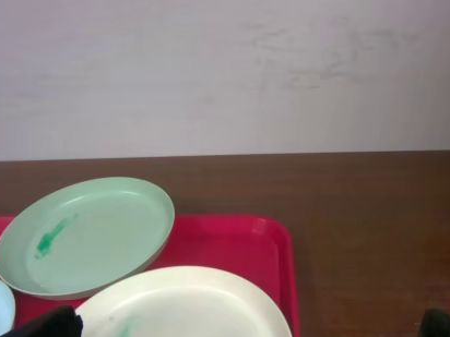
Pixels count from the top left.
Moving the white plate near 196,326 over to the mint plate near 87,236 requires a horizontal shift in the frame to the left.
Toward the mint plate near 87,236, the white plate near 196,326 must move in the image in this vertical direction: up.
